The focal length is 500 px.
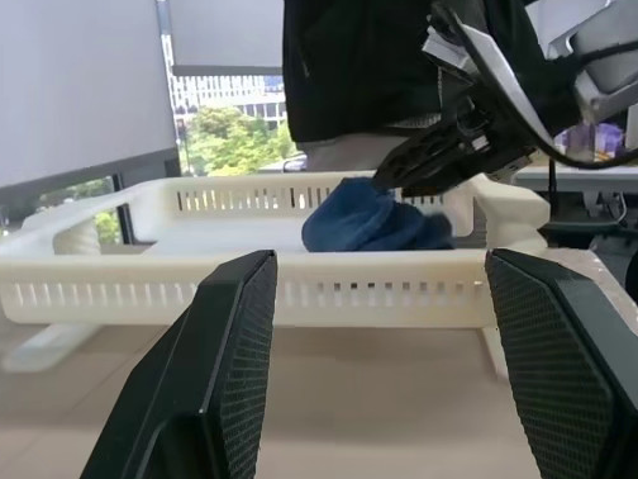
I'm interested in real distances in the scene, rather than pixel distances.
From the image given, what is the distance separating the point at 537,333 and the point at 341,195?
26.2 centimetres

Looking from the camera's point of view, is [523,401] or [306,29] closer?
[523,401]

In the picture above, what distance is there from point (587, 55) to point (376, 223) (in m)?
0.158

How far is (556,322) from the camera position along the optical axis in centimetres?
7.0

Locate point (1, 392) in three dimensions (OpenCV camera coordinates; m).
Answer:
(-0.219, 0.106, 0.351)

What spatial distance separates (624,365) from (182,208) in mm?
495

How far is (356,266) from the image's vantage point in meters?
0.255

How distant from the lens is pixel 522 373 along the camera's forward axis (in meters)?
0.084

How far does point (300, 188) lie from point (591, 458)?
44.8 cm

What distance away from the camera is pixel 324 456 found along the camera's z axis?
10.62 inches

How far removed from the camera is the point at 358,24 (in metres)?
0.874

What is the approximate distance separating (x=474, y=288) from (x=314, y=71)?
728 millimetres

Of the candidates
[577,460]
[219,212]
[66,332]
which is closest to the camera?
[577,460]

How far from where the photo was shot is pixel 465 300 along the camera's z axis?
25.6cm

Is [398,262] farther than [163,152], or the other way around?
[163,152]

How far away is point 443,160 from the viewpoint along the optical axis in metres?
0.322

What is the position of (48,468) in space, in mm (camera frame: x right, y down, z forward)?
(-147, 124, 275)

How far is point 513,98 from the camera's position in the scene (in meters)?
0.269

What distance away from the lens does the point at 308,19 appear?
34.81 inches

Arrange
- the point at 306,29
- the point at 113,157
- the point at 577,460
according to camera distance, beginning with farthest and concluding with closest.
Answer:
1. the point at 113,157
2. the point at 306,29
3. the point at 577,460

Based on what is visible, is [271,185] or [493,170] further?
[271,185]

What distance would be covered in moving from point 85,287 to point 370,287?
0.157 m

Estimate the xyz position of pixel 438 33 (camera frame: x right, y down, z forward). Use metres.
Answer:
(0.074, -0.128, 0.304)
